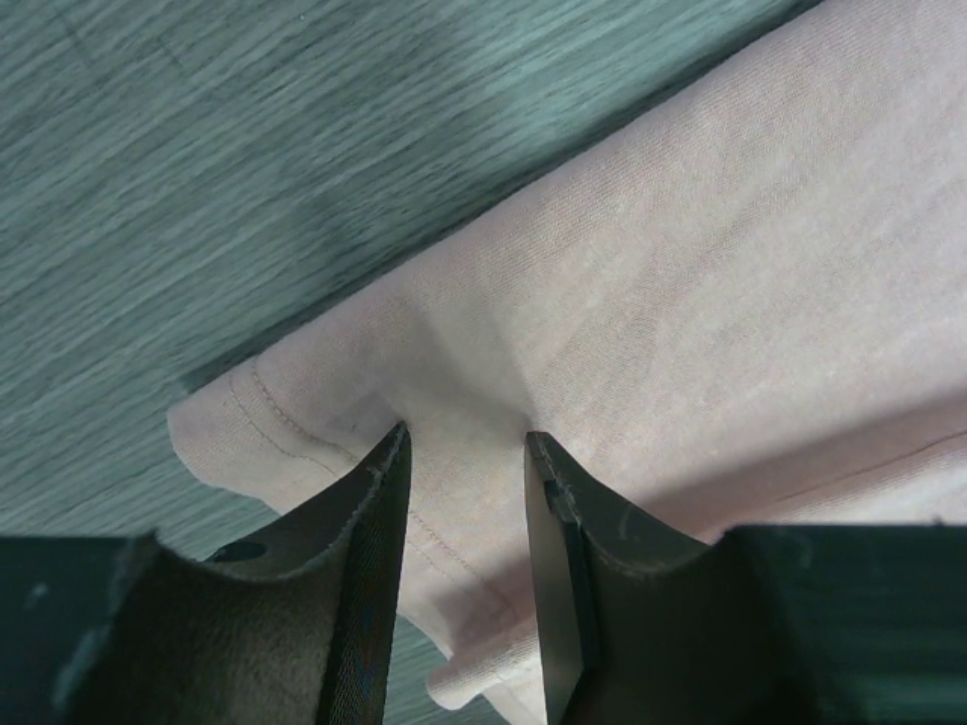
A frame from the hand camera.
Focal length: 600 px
the cloth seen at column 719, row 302 lateral position vs fingertips (centimetres; count right as positive)	6.0
fingertip plane to the cloth (centimetres)	2.0
